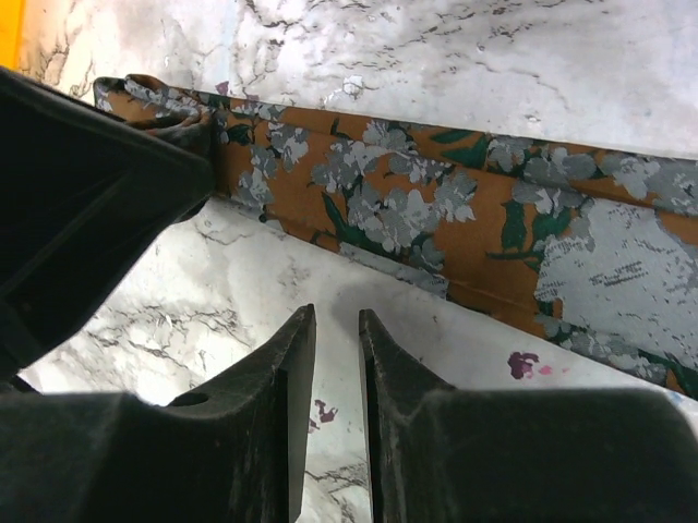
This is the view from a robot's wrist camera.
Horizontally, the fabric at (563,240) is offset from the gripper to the right.
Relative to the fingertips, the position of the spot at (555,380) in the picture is lower.
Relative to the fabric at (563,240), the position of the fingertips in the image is lower.
